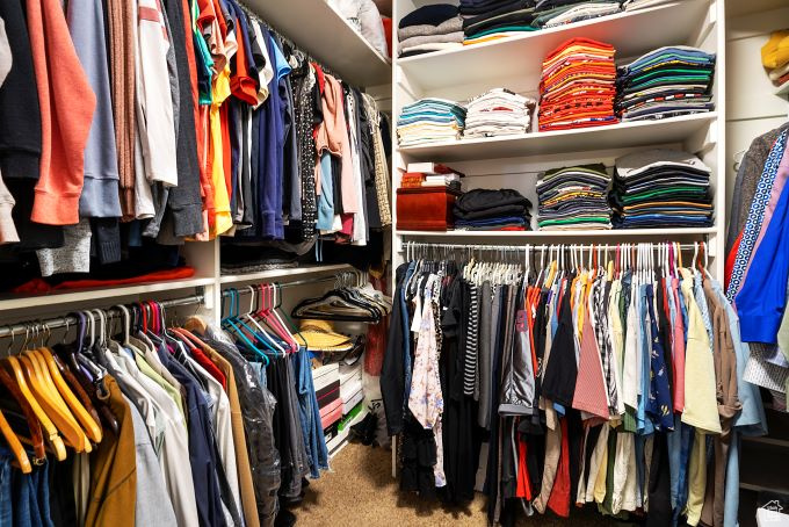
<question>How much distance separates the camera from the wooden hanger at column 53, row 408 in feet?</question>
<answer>The camera is 3.1 ft from the wooden hanger at column 53, row 408.</answer>
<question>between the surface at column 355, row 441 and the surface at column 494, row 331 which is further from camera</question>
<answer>The surface at column 355, row 441, I'd say.</answer>
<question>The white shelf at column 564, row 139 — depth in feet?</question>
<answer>Maybe 5.5 ft.</answer>
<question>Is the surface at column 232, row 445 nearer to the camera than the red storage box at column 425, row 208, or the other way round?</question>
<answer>the surface at column 232, row 445</answer>
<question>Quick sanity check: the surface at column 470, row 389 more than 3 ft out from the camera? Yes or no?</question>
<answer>Yes.</answer>
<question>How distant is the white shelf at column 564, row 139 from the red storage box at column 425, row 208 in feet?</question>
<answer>1.8 ft or so.</answer>
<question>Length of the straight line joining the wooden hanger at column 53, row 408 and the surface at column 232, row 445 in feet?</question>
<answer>Approximately 1.4 ft.</answer>
